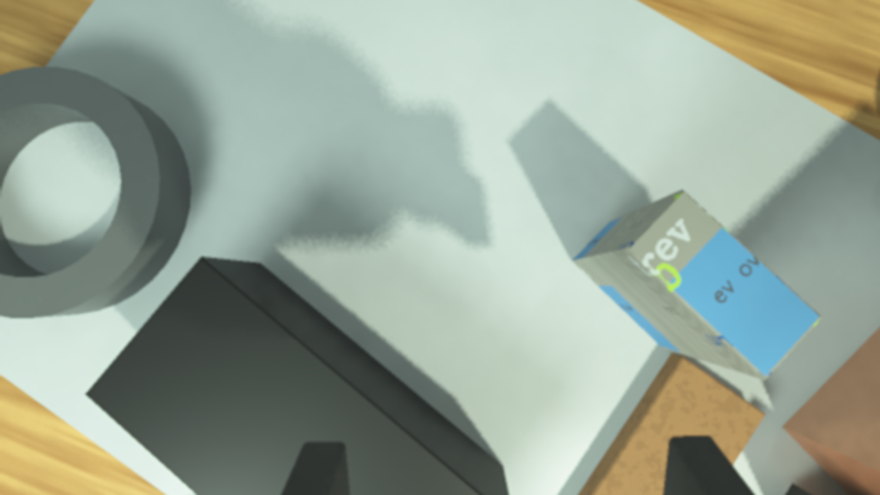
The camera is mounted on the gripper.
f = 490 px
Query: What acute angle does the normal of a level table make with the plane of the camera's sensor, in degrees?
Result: approx. 85 deg
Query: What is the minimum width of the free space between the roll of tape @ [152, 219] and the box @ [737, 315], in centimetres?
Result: approx. 18.1 centimetres
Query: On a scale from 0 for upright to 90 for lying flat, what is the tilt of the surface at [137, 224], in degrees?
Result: approx. 90 deg
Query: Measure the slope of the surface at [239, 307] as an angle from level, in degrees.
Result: approx. 0 deg
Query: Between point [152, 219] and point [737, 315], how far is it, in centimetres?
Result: approx. 22.3 centimetres
